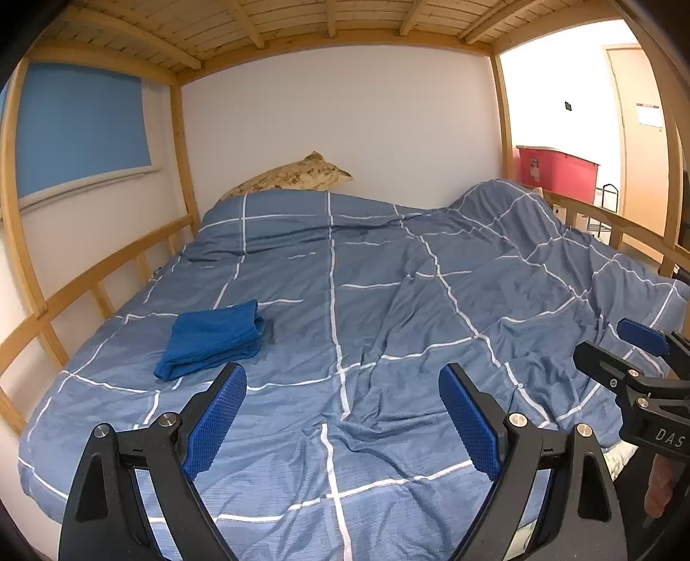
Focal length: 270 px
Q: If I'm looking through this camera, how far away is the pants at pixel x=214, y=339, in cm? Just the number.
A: 46.5
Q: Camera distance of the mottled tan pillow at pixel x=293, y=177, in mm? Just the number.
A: 1005
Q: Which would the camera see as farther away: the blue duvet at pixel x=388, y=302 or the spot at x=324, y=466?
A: blue duvet at pixel x=388, y=302
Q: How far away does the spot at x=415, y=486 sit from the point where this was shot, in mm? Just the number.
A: 224
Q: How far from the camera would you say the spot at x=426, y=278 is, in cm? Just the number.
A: 67.4
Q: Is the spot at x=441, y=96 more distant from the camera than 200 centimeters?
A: No.
